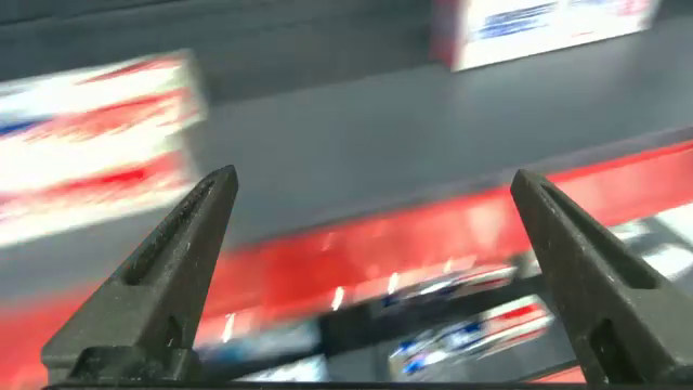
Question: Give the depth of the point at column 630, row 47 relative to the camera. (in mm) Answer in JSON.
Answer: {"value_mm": 318}

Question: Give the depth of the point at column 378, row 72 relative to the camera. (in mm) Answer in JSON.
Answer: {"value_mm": 302}

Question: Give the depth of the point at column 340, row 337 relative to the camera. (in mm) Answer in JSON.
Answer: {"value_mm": 543}

